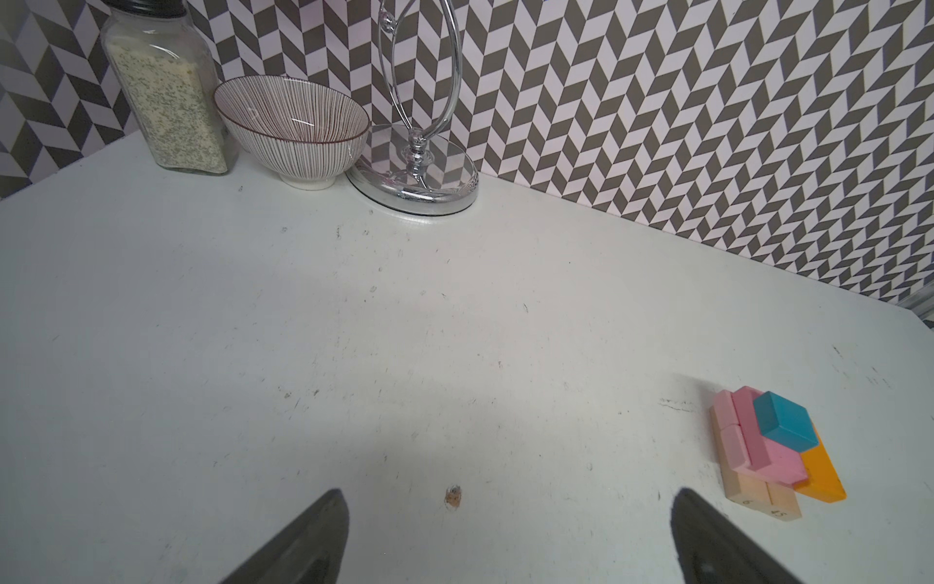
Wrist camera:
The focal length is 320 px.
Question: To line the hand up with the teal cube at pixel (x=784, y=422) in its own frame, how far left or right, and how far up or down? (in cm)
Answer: right by 19.7 cm, then down by 7.4 cm

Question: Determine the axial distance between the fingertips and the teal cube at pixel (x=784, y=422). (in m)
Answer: 0.109 m

